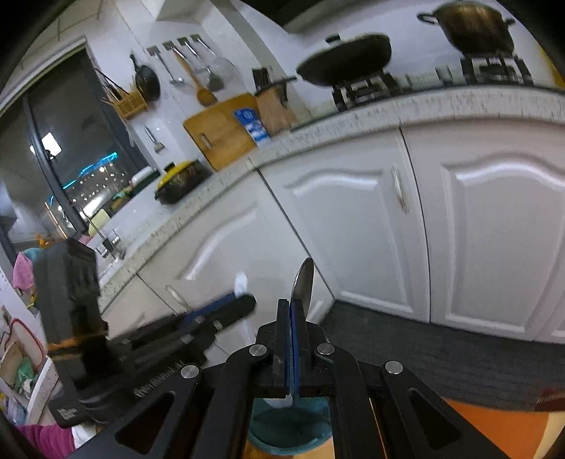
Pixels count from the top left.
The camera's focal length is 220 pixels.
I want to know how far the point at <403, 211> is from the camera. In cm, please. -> 42.6 centimeters
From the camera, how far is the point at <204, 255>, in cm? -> 56.4 centimeters
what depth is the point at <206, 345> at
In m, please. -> 0.108 meters
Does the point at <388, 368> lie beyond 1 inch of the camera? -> Yes
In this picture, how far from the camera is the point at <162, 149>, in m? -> 0.880 meters
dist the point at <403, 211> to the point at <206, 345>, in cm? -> 46.3 centimeters
